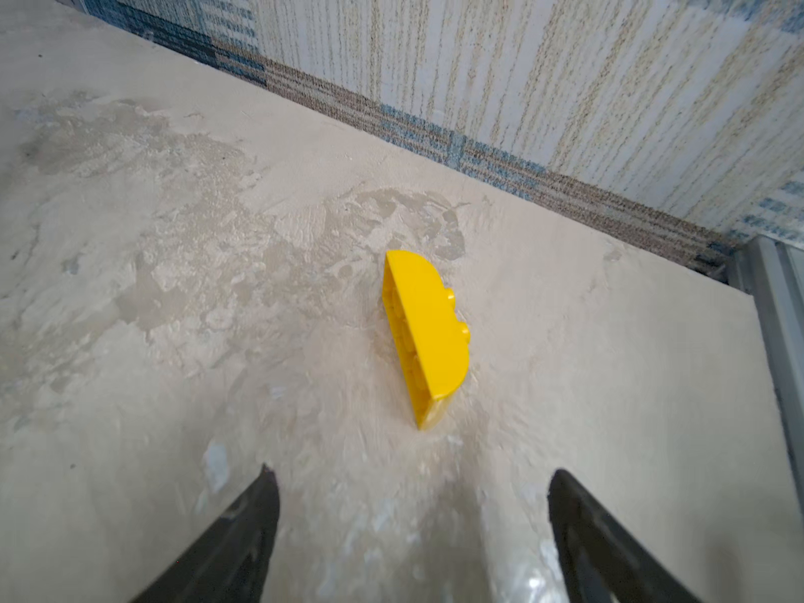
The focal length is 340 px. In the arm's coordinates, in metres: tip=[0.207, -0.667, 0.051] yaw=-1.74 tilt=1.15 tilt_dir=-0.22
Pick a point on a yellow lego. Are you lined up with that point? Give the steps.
Yellow lego: pixel (435, 334)
Spot straight below the gripper: (399, 506)
Error right in the picture: about 0.009 m
Error up in the picture: about 0.047 m
Picture right, in the arm's axes = (cos(yaw), sin(yaw)) = (cos(-1.74), sin(-1.74)) = (-0.168, -0.986)
Picture up, in the arm's axes = (-sin(yaw), cos(yaw)) = (0.986, -0.168)
Move = error right * picture right + error up * picture up = 0.009 * (-0.168, -0.986) + 0.047 * (0.986, -0.168) = (0.045, -0.017) m
Goal = tip + move = (0.207, -0.667) + (0.045, -0.017) = (0.252, -0.684) m
Length of the move = sqrt(0.045^2 + (-0.017)^2) = 0.048 m
Lined up (within 0.02 m)? 0.048 >= 0.02, so no
